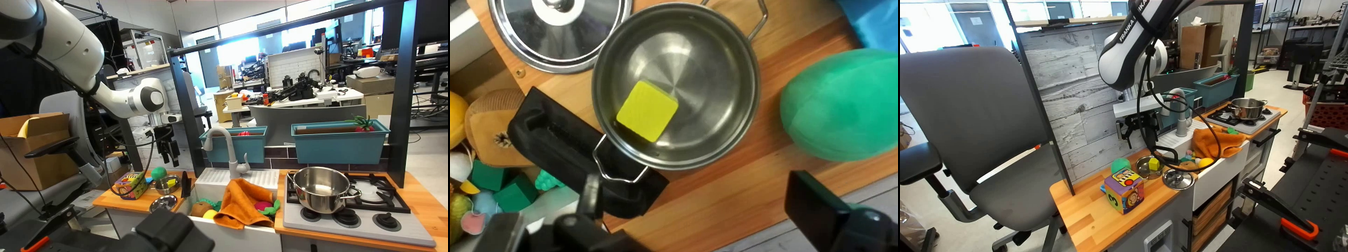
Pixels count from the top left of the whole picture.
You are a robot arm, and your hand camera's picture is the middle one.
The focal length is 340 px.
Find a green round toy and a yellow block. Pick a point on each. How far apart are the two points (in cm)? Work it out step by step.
Green round toy: at (851, 105), depth ≈ 19.3 cm
Yellow block: at (648, 111), depth ≈ 22.9 cm
Offset in the image plane ≈ 11.5 cm
Depth offset = 22.9 - 19.3 = 3.6 cm
Distance = √(offset in the image plane² + depth offset²) = √(11.5² + 3.6²) = 12.1 cm
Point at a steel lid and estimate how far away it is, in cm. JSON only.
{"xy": [583, 35], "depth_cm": 24.5}
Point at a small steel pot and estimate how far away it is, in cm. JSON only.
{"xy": [712, 90], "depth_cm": 24.5}
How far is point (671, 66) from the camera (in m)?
0.245
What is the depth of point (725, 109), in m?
0.245
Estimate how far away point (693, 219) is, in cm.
28.2
